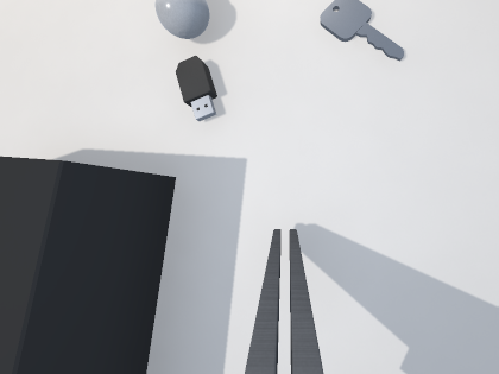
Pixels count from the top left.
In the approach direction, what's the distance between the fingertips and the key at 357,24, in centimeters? 6.3 centimeters
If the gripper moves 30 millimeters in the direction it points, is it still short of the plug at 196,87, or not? yes
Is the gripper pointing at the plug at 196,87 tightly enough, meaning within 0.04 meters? no
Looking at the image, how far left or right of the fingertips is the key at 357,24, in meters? right: 0.042 meters
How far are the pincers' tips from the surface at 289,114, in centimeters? 6.8 centimeters
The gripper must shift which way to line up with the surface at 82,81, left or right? left
